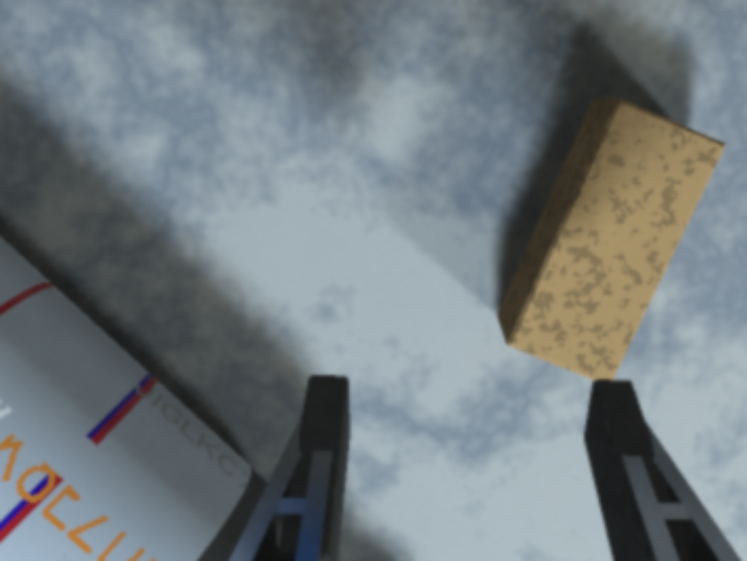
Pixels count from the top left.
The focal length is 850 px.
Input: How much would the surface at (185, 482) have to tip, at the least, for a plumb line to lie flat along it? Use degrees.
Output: approximately 21°
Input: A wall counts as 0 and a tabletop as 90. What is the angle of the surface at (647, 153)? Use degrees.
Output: approximately 90°
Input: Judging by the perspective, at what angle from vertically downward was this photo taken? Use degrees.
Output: approximately 13°
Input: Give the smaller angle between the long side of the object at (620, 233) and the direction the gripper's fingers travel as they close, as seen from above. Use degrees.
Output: approximately 69°
